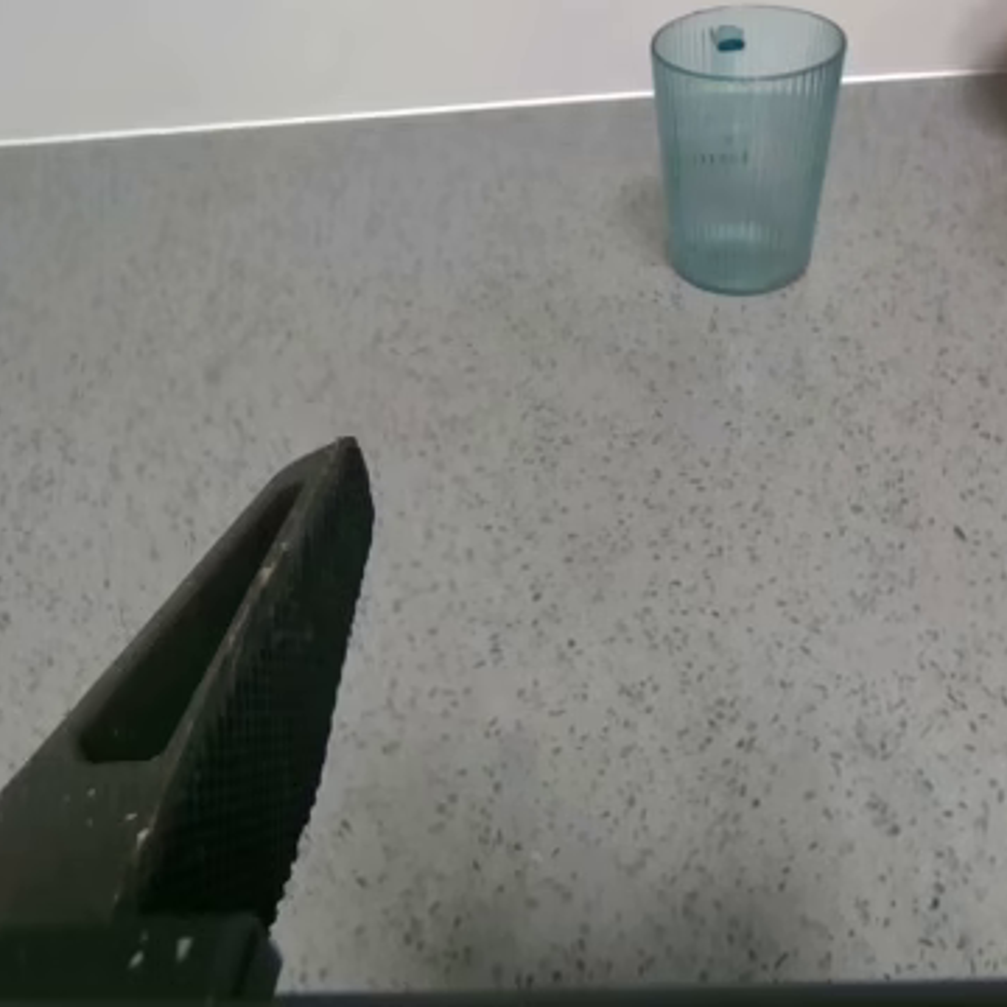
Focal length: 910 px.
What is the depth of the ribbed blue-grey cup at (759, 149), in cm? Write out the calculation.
Physical span ≈ 7.2 cm
Opposite edges: (661, 149), (826, 149)
Span in pixels = 826 − 661 = 165 px
Distance = focal length × physical span / span in pixels = 910 × 7.2 / 165 = 39.7 cm
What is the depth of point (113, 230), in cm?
52.4
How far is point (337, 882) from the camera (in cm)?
25.4
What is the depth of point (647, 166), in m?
0.543
